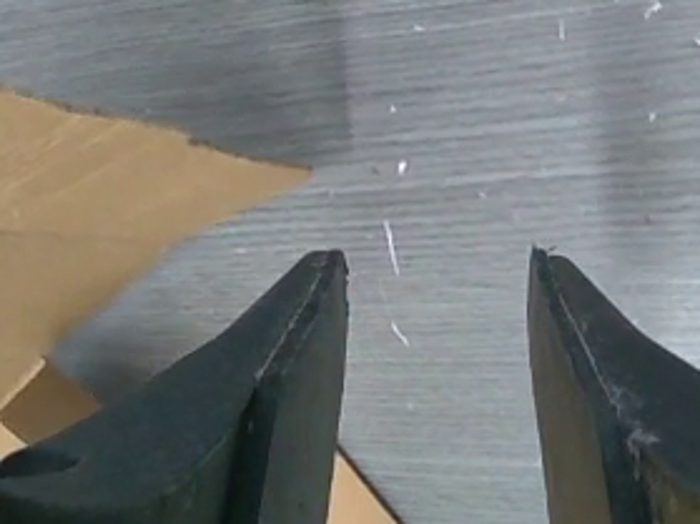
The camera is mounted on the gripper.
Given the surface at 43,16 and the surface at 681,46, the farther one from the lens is the surface at 43,16.
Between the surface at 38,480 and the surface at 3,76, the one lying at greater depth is the surface at 3,76.
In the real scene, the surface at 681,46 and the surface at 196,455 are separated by 213 millimetres, point to point.
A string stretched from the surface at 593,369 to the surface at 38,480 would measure 51 millimetres.
